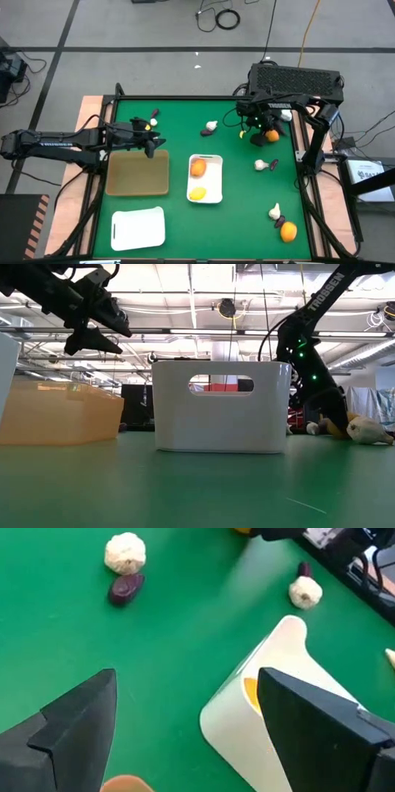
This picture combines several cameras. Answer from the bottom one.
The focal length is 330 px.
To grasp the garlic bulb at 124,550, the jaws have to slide left.
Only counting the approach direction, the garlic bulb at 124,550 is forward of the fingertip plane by 26.1 centimeters.
